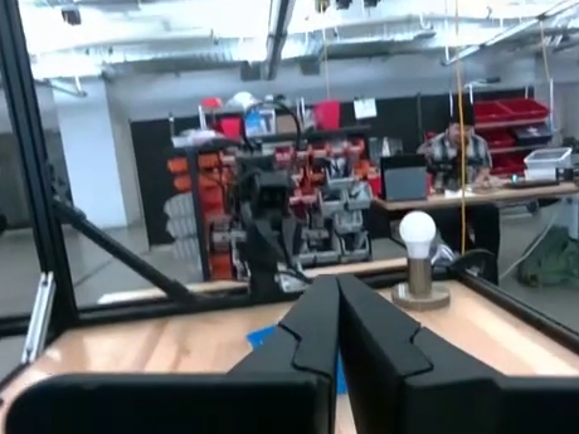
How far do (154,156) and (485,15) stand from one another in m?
3.65

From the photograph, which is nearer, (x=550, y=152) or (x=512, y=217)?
(x=550, y=152)

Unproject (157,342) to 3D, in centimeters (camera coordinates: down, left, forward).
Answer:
(19.7, 20.6, 63.5)

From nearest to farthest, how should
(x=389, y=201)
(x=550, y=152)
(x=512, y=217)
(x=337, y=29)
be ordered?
1. (x=389, y=201)
2. (x=550, y=152)
3. (x=512, y=217)
4. (x=337, y=29)

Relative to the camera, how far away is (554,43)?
4254 millimetres

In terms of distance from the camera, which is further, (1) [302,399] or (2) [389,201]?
(2) [389,201]

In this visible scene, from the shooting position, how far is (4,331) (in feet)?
2.34

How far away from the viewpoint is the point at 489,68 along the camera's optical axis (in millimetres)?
4321

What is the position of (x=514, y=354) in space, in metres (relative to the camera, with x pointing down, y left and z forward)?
(0.168, -0.276, 0.489)

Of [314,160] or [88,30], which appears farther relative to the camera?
[88,30]

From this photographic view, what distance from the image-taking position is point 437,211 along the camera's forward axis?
7.650 ft

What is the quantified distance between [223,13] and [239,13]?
159 mm

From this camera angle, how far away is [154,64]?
440.4 centimetres

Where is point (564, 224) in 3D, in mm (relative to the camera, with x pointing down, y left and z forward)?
(51, -1835, 2659)

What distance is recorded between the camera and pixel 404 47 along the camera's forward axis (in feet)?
14.28

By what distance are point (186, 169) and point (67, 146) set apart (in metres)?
2.61

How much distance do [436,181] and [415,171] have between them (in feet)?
1.19

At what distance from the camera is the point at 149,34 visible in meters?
4.09

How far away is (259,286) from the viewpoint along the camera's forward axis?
29.47 inches

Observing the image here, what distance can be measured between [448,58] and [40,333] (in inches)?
183.66

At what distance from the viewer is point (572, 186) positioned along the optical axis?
229.1 cm

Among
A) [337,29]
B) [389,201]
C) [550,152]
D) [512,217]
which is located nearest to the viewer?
[389,201]

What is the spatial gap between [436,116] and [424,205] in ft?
7.76
